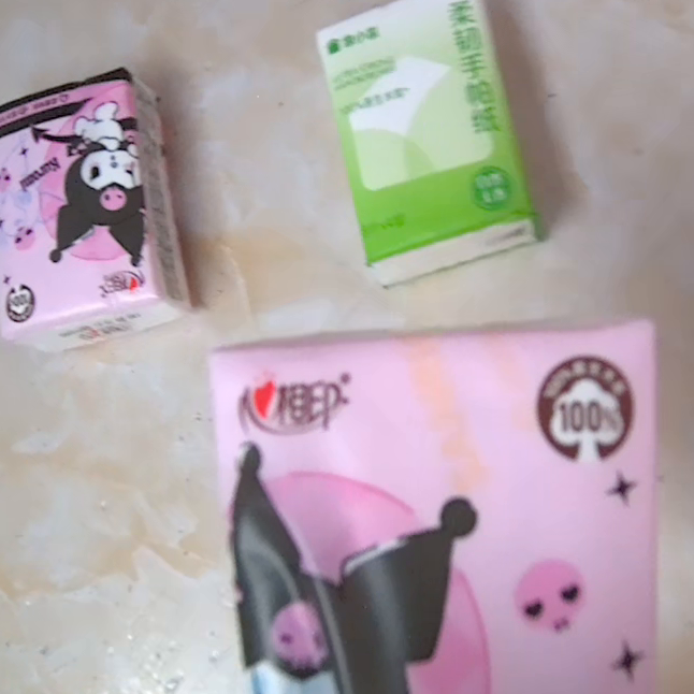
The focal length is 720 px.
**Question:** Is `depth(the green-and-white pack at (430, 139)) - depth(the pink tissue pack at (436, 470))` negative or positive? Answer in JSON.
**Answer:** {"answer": "positive"}

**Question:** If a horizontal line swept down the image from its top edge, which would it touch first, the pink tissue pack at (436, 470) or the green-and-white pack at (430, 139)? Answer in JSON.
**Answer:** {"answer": "the green-and-white pack"}

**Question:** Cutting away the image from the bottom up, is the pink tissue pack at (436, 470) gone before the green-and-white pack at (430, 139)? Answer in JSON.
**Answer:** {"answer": "yes"}

